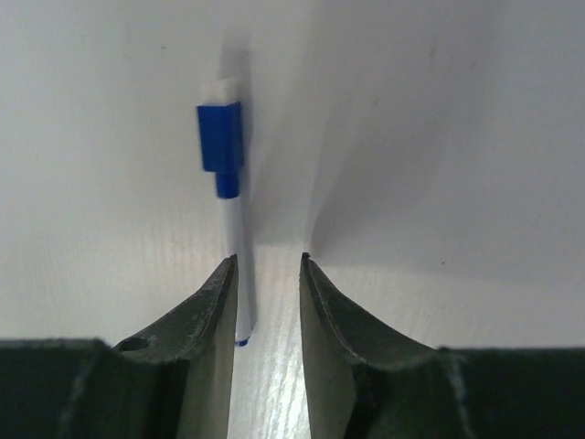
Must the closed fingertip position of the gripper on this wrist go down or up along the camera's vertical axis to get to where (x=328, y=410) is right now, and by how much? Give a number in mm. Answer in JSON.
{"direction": "down", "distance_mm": 20}

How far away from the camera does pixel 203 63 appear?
0.136m

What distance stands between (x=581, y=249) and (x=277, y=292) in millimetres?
107

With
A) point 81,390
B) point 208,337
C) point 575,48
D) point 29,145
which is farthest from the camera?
point 29,145

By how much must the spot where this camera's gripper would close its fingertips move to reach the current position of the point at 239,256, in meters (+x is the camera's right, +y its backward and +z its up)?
(-0.013, -0.014, 0.002)

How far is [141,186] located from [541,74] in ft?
0.479

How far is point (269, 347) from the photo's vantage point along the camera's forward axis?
0.181 metres

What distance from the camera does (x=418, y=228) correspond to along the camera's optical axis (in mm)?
138

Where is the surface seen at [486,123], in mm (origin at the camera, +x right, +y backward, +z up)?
(57, -119, 28)

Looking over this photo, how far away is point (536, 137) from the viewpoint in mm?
117

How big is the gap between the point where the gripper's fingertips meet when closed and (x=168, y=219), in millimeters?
51

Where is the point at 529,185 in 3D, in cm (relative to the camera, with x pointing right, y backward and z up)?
(7.2, -12.3, 1.0)

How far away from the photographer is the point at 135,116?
0.152 meters

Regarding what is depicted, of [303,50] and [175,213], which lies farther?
[175,213]

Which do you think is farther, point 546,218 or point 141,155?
point 141,155

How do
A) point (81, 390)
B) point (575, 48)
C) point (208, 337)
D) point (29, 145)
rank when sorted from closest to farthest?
point (81, 390)
point (208, 337)
point (575, 48)
point (29, 145)

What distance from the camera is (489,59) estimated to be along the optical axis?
0.113 metres

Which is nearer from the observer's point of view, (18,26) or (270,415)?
(18,26)

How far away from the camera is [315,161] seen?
139 millimetres

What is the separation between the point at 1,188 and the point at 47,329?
0.293ft

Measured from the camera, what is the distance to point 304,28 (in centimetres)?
12.3

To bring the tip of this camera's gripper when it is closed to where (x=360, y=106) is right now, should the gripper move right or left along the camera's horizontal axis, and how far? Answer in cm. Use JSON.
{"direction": "right", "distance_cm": 3.0}

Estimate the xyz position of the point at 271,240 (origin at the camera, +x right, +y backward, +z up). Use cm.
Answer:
(-0.9, -15.7, -0.9)

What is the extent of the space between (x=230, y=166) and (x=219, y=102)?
0.077 feet

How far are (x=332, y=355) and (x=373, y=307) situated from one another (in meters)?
0.089

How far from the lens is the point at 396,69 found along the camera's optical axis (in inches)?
4.73

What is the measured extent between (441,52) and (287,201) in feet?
0.228
